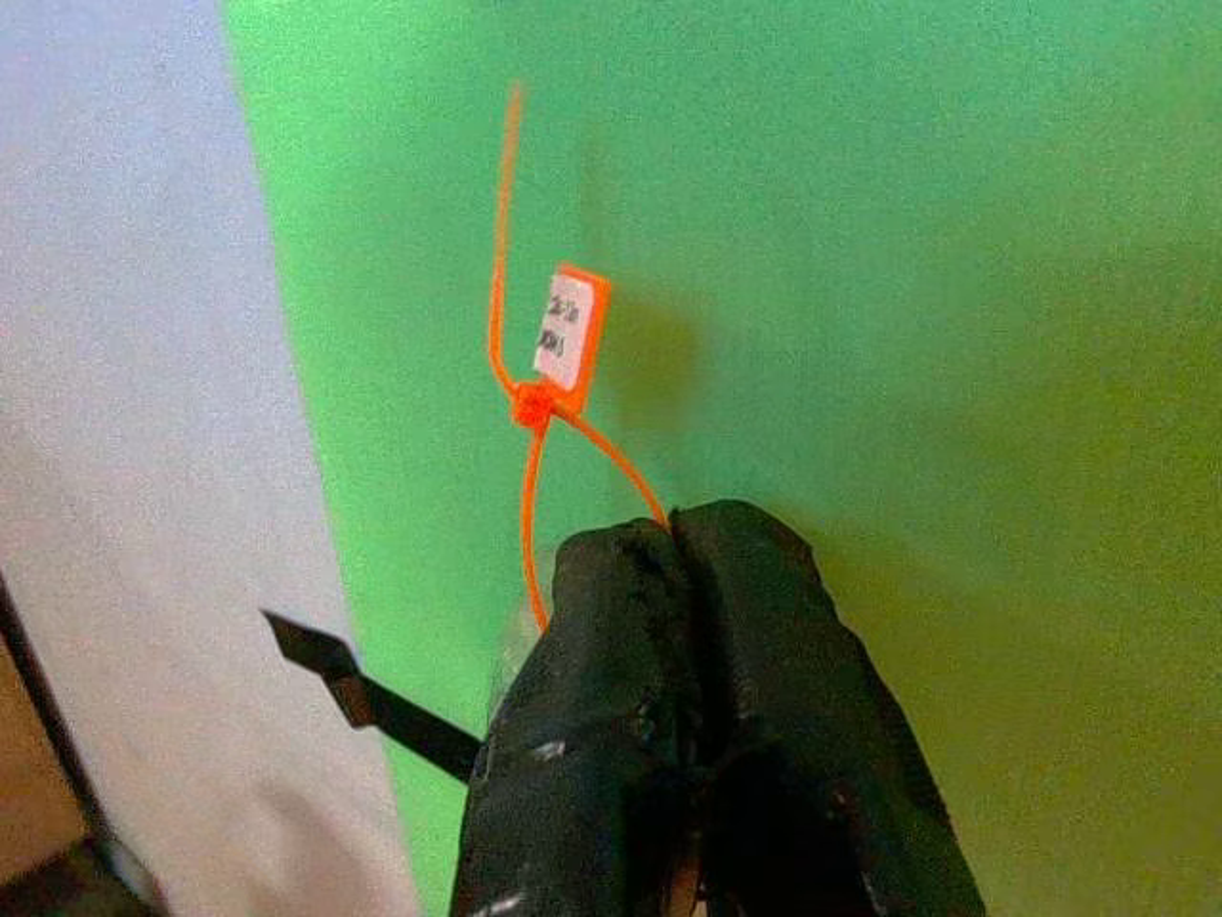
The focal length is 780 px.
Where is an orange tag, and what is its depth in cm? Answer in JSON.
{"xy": [566, 348], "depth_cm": 10.3}
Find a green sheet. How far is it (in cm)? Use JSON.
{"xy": [905, 239], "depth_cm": 8.0}
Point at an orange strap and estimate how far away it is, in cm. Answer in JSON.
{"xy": [531, 405], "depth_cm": 10.5}
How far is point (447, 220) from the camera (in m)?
0.12
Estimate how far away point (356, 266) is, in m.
0.14
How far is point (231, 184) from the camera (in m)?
0.16
